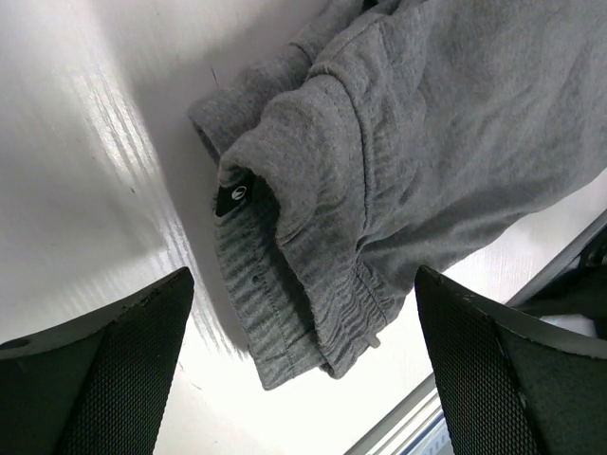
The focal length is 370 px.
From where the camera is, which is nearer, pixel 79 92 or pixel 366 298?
pixel 79 92

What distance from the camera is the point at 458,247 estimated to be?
0.268 metres

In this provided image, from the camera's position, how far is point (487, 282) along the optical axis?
1.198 ft

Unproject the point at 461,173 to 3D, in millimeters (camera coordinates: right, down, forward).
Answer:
(103, -37, 237)

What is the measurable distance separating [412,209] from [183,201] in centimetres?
13.4

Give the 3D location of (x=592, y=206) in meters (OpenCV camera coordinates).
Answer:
(0.391, -0.033, 0.486)

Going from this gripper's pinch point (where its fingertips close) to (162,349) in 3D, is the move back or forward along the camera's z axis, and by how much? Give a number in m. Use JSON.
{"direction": "back", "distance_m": 0.031}

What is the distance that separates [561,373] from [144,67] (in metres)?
0.148

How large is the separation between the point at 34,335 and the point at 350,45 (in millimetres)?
146

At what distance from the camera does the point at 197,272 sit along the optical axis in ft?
0.565

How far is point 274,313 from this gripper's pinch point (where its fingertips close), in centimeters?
4.2

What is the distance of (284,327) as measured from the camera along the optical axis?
0.187 m

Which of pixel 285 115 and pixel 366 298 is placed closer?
pixel 285 115

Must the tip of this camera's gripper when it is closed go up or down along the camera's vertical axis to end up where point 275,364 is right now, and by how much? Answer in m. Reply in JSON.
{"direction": "down", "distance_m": 0.052}

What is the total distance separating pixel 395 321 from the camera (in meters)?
0.287

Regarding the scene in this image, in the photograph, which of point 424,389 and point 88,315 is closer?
point 88,315

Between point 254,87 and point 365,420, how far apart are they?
28.9 centimetres

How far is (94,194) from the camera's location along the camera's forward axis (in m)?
0.135

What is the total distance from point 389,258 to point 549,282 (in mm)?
383

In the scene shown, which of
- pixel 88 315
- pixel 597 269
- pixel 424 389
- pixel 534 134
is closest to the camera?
pixel 88 315

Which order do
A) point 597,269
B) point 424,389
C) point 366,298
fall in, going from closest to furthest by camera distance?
point 366,298 → point 424,389 → point 597,269

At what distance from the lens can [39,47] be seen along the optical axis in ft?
0.368

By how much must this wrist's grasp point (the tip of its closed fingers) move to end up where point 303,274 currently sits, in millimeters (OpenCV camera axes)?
(2, 2, 13)

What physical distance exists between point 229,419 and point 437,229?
177 mm

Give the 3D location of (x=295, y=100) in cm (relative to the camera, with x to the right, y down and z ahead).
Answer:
(-0.3, -4.8, 13.6)

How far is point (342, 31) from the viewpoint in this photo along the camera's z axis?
0.512 feet

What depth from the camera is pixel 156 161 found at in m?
0.144
